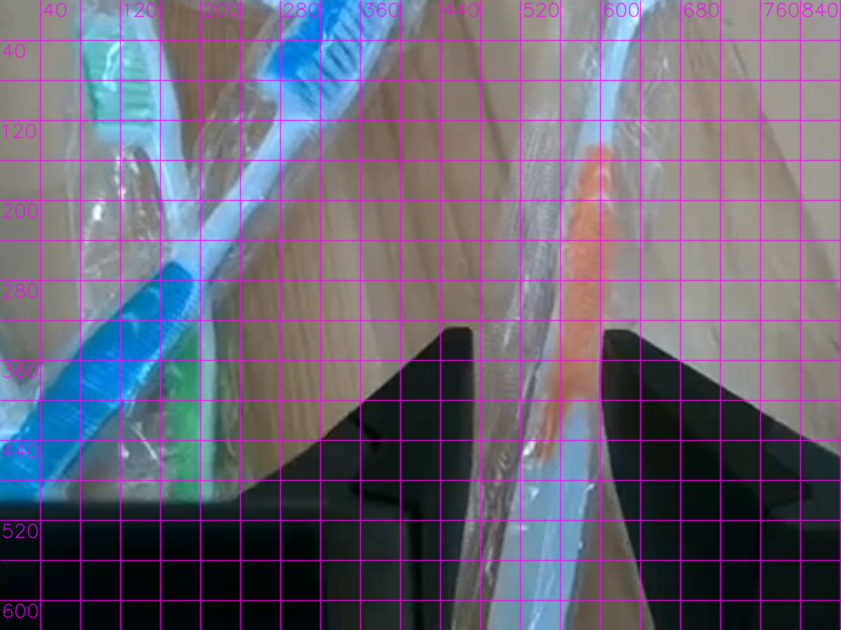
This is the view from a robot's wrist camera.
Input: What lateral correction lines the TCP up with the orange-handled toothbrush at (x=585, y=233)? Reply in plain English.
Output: Something like 1.2 cm right.
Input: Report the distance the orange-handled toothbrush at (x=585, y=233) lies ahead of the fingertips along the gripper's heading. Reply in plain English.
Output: Roughly 3.6 cm.
